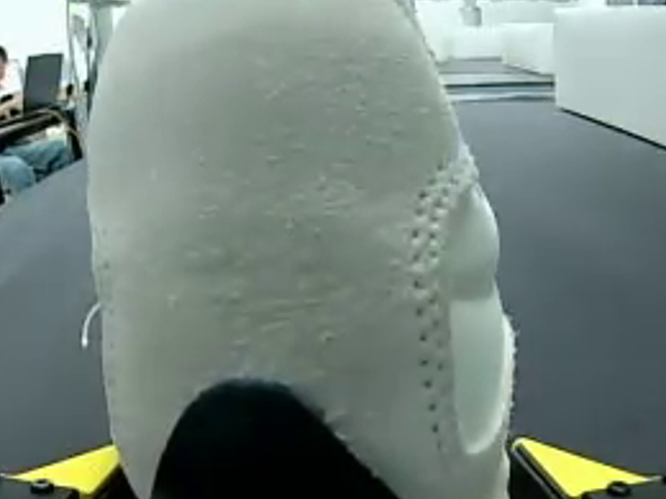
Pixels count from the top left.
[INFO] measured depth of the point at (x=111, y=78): 0.075 m
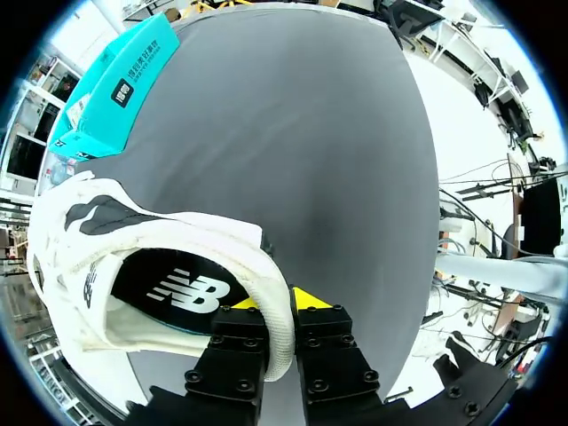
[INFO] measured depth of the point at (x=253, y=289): 0.083 m
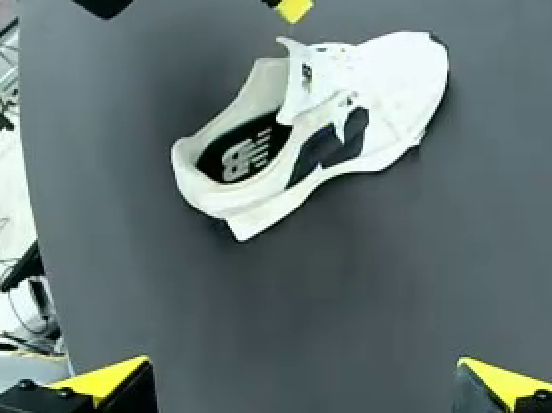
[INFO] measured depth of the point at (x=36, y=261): 0.915 m
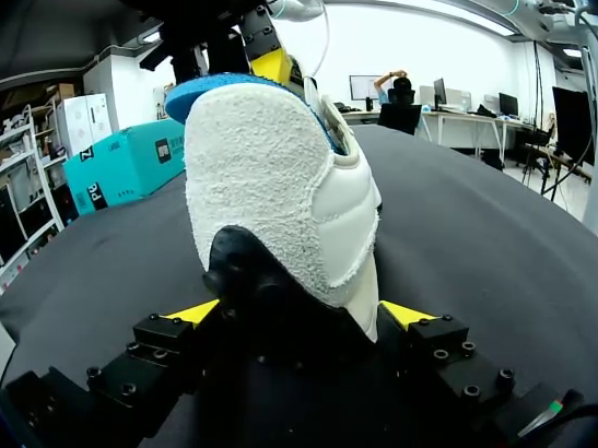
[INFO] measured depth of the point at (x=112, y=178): 0.374 m
